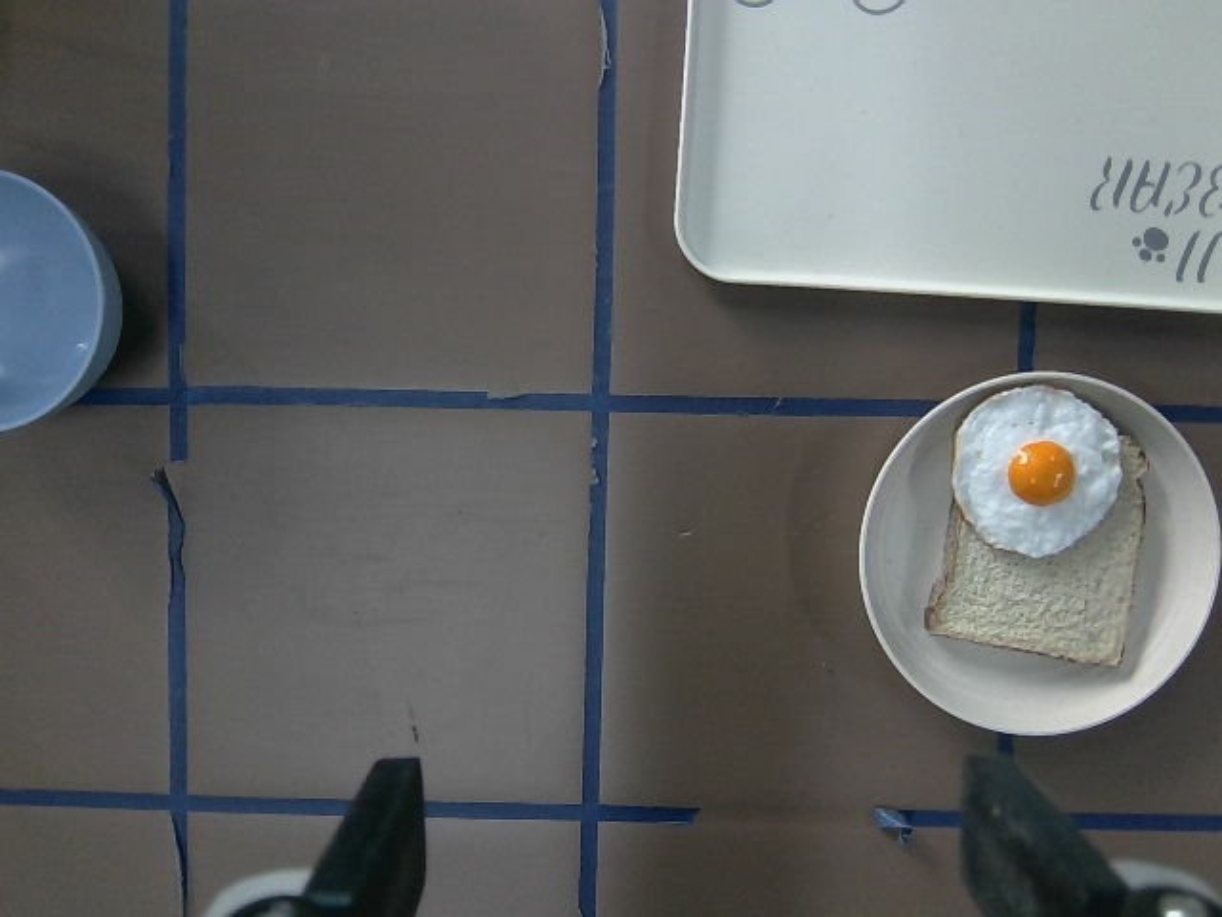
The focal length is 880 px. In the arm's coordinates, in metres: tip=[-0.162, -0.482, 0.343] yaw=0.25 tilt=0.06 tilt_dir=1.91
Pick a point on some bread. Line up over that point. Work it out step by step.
Bread: at (1058, 606)
Where the gripper would land: (641, 532)
Offset right in the picture ~ 0.232 m
Offset up in the picture ~ -0.042 m
Picture right, in the arm's axes = (cos(yaw), sin(yaw)) = (cos(0.25), sin(0.25)) = (0.969, 0.247)
Picture up, in the arm's axes = (-sin(yaw), cos(yaw)) = (-0.247, 0.969)
Move = offset right * picture right + offset up * picture up = 0.232 * (0.969, 0.247) + (-0.042) * (-0.247, 0.969) = (0.235, 0.017) m
New position = tip + move = (-0.162, -0.482) + (0.235, 0.017) = (0.073, -0.465) m
Length of the move = sqrt(0.235**2 + 0.017**2) = 0.236 m
Lined up to begin with (within 0.02 m)? 0.236 >= 0.02, so no
